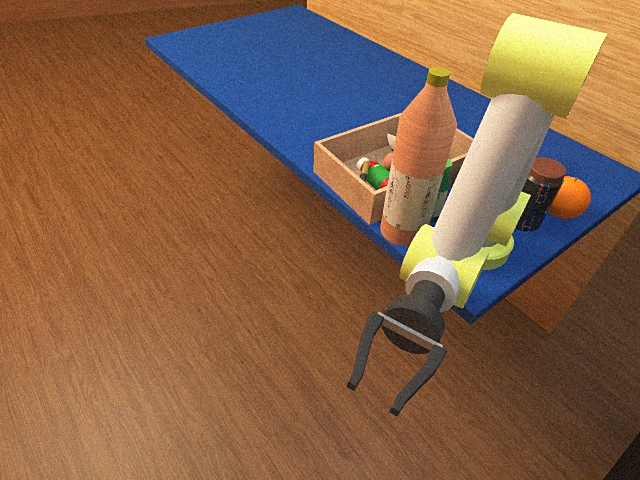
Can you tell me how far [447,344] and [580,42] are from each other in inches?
44.03

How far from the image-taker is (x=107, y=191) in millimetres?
1913

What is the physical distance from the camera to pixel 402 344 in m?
0.569

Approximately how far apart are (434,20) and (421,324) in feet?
3.660

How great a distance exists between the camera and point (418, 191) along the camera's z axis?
2.366 ft

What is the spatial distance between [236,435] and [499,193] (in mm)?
987

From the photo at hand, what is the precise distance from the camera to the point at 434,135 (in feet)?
2.125

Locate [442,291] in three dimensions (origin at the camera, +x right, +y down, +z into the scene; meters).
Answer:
(0.165, 0.069, 0.595)

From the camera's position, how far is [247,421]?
1.233 metres

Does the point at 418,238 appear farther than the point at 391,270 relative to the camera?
No

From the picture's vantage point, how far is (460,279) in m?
0.611

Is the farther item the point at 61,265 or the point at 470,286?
the point at 61,265

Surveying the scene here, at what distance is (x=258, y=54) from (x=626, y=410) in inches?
60.57

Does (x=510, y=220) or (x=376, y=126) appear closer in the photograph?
(x=510, y=220)

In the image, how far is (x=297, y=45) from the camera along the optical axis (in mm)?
1447

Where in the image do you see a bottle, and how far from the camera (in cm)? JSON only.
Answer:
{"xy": [419, 160], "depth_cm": 68.0}

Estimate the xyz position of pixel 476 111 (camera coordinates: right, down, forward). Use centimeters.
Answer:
(41.7, -34.2, 117.5)

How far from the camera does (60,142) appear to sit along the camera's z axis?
2164 millimetres
